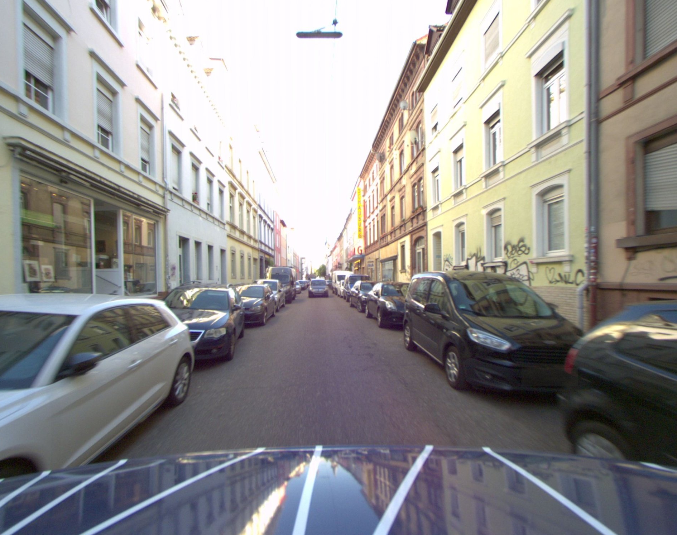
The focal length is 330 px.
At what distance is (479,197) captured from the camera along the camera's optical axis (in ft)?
41.2

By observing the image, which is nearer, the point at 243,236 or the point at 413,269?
the point at 413,269

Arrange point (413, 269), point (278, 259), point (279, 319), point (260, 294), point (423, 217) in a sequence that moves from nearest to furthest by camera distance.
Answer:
point (260, 294) < point (279, 319) < point (423, 217) < point (413, 269) < point (278, 259)

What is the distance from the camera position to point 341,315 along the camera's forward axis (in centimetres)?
1473

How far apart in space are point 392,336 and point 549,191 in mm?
5620

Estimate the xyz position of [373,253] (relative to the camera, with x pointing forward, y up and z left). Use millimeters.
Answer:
(36470, 1518, -3733)

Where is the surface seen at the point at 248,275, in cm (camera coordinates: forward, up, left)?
(2651, -63, 752)

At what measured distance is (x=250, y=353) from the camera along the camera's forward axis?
7.46m

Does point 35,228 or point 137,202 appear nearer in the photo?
point 35,228

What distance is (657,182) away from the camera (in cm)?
640

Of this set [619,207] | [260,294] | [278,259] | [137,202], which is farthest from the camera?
[278,259]

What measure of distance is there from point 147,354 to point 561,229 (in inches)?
387

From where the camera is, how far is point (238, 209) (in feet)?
78.9

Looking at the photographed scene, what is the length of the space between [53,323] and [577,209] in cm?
977

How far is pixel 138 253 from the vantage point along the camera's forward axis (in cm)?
1185

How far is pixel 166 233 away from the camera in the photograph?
1207 cm

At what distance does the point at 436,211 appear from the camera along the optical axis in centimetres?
1727

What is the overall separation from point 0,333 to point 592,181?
9.94 meters

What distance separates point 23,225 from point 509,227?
12912 mm

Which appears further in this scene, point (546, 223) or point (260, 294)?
point (260, 294)

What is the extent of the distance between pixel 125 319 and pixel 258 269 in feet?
94.6

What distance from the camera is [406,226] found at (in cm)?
2289

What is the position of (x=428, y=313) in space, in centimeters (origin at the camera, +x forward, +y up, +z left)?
(534, -74, -145)
